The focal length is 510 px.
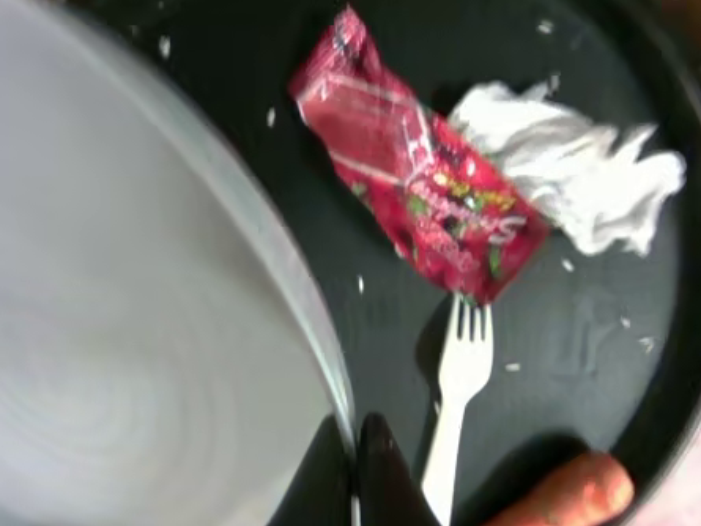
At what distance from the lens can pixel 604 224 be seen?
0.244 m

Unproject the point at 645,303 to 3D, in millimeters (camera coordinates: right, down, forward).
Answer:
(158, 22, 270)

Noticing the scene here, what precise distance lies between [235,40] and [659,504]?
0.348 metres

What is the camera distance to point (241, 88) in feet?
0.729

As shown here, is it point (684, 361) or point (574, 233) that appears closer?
point (574, 233)

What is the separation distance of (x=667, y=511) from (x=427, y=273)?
0.228m

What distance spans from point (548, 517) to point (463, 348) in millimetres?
103

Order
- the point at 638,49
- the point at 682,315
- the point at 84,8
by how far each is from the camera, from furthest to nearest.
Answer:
the point at 682,315 > the point at 638,49 > the point at 84,8

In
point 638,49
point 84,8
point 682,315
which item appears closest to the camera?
point 84,8

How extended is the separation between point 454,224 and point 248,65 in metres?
0.114

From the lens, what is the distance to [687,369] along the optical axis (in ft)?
0.898

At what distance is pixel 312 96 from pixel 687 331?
23.4 centimetres

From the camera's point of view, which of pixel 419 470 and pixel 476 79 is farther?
pixel 419 470

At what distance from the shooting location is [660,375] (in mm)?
279

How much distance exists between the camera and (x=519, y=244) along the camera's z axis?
231mm

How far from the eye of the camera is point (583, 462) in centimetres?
26.8

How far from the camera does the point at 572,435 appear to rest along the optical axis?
281 millimetres

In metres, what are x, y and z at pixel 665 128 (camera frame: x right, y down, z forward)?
(0.155, -0.066, 0.246)

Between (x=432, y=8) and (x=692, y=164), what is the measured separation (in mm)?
149

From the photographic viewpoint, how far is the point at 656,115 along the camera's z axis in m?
0.246

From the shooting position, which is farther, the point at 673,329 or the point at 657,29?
the point at 673,329

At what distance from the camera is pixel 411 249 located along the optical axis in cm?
23.1

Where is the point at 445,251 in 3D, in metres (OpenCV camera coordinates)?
(0.043, -0.005, 0.232)
